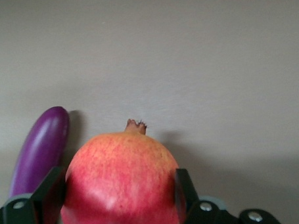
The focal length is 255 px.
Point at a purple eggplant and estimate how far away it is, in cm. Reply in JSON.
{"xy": [39, 152], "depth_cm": 23.4}
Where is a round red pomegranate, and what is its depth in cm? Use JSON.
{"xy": [122, 187], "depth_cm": 12.7}
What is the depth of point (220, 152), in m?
0.22
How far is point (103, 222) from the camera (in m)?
0.12
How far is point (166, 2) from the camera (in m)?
0.27
